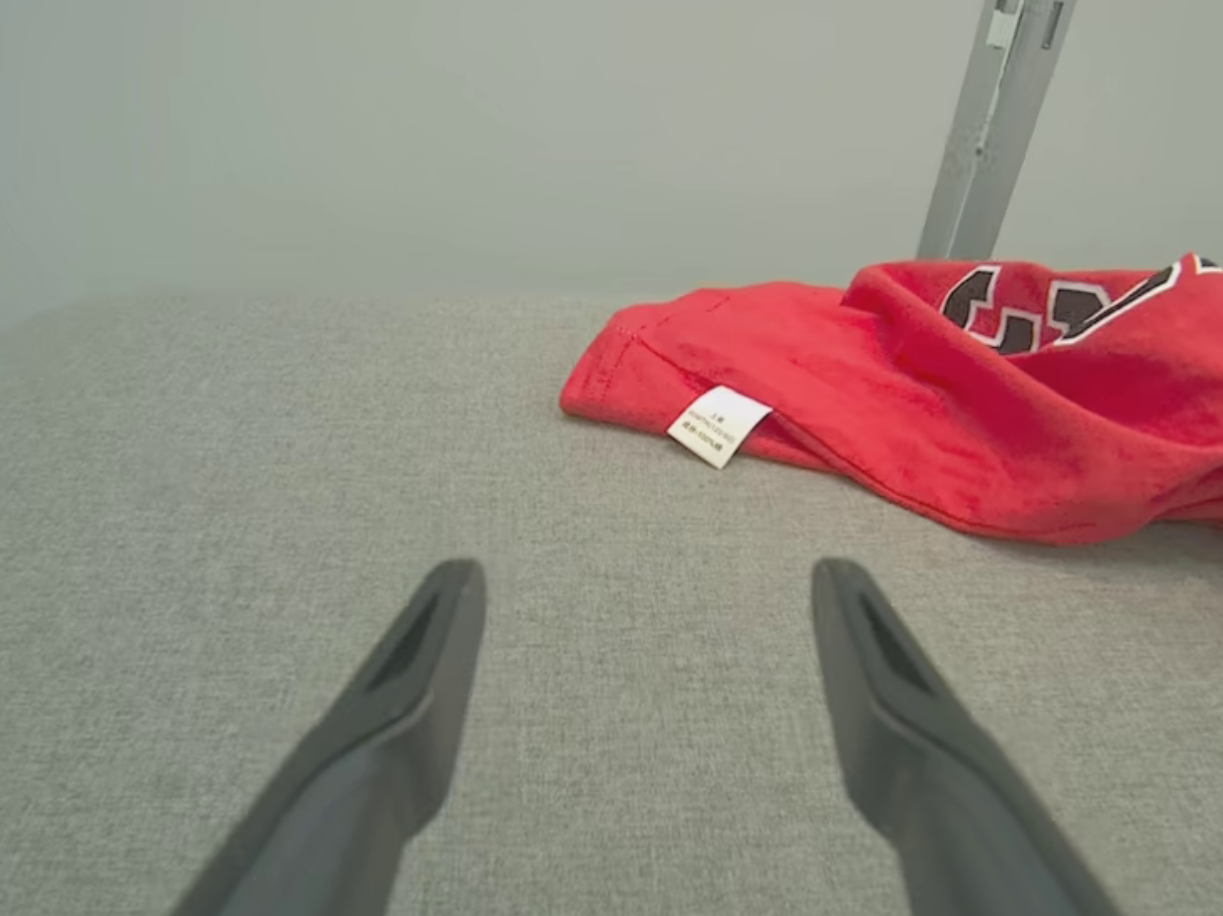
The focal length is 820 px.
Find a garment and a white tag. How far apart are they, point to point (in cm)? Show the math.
Garment: pixel (1059, 409), depth ≈ 26.3 cm
White tag: pixel (724, 412), depth ≈ 30.7 cm
Offset in the image plane ≈ 10.3 cm
Depth offset = 30.7 - 26.3 = 4.4 cm
Total distance = sqrt(offset in the image plane^2 + depth offset^2) = sqrt(10.3^2 + 4.4^2) = 11.2 cm
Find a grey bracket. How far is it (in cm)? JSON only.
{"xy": [1029, 7], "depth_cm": 65.3}
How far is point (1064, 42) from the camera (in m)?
0.670
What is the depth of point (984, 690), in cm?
23.2
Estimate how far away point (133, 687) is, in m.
0.218
